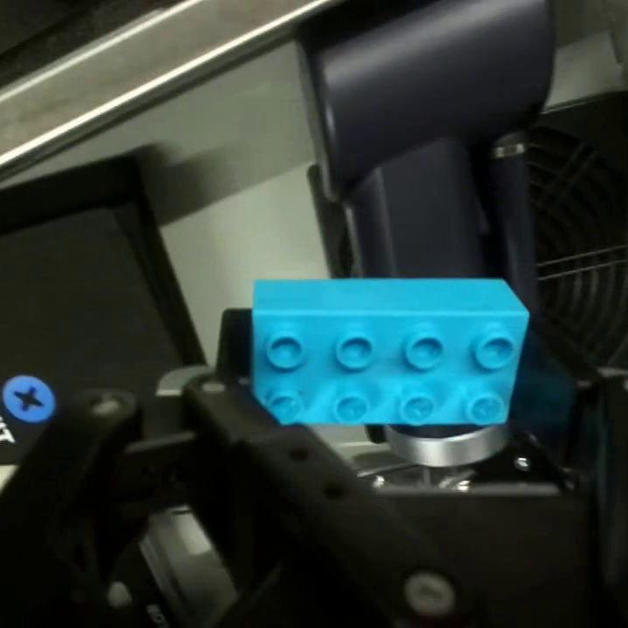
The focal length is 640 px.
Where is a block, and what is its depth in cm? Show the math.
Position in the image: (384, 351)
Edges: (252, 352), (520, 352)
Size in the image = 520 - 252 = 268 px
Real size ≈ 6.2 cm
Distance from the camera = focal length * real size / size in the image = 640 * 6.2 / 268 = 14.8 cm
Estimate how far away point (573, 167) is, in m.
0.248
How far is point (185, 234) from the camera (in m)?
0.275
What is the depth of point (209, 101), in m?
0.259
